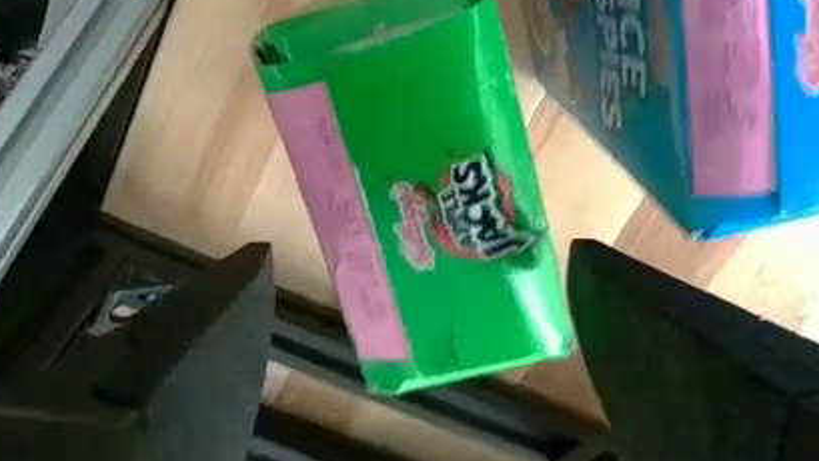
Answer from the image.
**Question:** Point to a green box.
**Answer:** column 413, row 175

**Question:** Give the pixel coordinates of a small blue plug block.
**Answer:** I'd need a view that shows the small blue plug block, and this one doesn't.

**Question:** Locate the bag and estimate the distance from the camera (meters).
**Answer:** I can't tell, because I don't see any bag.

